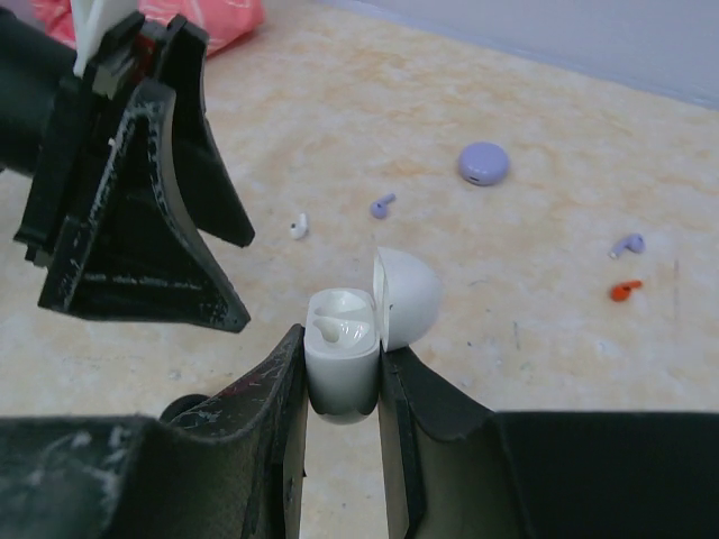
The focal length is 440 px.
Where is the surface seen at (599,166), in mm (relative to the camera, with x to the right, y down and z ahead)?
(246, -109, 447)

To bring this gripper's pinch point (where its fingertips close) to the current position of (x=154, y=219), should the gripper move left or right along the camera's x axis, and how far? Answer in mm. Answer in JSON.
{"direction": "left", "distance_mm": 78}

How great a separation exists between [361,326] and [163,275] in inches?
4.41

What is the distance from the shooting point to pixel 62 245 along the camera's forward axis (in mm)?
173

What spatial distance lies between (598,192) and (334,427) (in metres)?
0.34

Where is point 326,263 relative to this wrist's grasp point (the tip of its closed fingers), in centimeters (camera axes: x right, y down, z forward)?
(-2.6, -2.9, 24.9)

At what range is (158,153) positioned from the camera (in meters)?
0.16

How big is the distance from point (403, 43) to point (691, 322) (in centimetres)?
46.9

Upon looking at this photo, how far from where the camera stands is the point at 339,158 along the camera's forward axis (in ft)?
1.54

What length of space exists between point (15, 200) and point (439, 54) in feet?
1.72

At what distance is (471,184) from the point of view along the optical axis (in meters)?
0.44

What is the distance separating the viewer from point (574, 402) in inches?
12.61

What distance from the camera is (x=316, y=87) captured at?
0.54 metres

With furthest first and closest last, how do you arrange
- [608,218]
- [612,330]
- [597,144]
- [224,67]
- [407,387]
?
[224,67]
[597,144]
[608,218]
[612,330]
[407,387]

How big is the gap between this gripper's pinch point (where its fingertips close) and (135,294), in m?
0.11

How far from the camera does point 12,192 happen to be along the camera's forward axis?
466 mm

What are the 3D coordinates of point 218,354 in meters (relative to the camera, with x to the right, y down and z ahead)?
(-0.114, 0.065, 0.354)

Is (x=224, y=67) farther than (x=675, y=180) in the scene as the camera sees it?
Yes

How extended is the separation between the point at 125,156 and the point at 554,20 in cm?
54.4

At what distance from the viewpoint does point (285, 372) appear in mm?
100

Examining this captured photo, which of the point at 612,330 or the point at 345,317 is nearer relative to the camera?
the point at 345,317

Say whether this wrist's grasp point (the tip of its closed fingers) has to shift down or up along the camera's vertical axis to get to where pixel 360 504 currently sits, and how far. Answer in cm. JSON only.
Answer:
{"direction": "down", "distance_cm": 13.4}

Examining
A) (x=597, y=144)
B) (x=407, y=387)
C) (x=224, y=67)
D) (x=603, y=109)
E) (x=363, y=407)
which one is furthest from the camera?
(x=224, y=67)

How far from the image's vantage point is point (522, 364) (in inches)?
13.30

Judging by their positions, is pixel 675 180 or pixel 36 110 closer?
pixel 36 110

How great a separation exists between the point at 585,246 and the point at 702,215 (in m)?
0.12

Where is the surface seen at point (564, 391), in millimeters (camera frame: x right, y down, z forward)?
(152, 88, 325)
